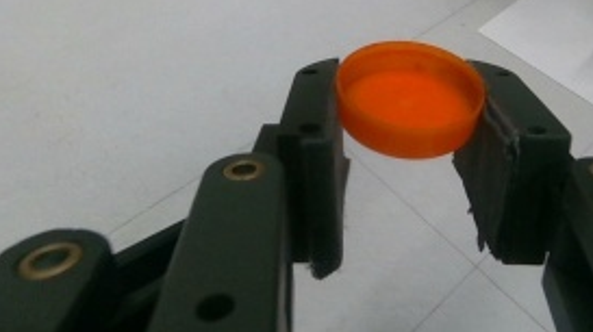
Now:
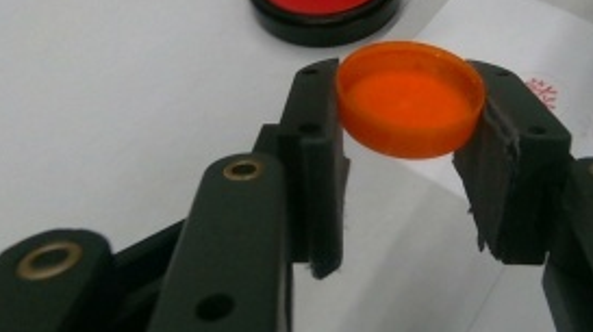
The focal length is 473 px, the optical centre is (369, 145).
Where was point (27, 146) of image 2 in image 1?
[246, 2]
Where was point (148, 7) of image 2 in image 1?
out of view
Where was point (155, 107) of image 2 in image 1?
out of view
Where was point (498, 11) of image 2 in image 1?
out of view
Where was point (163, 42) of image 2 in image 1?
out of view
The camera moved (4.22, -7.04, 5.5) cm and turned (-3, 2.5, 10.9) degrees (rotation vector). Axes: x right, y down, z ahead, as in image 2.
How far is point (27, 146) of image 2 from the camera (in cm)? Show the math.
Match in image 1: (246, 2)
Lens distortion: small
With the camera's turn undone = (246, 2) rotated by (3, -2.5, -10.9) degrees = (193, 1)
Parallax in x = 193 − 27 = 166 px
Pixels from centre = 193 − 369 = -176 px
Depth = (focal length × move right − pixels from centre × move ahead) / parallax = (473 × 4.22 − (-176) × 5.5) / 166 = (1996.06 − (-968)) / 166 = 2964.06 / 166 = 17.9 cm
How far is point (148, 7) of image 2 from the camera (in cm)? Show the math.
Match in image 1: out of view, so can't triangulate
Estimated depth ≈ 21.6 cm
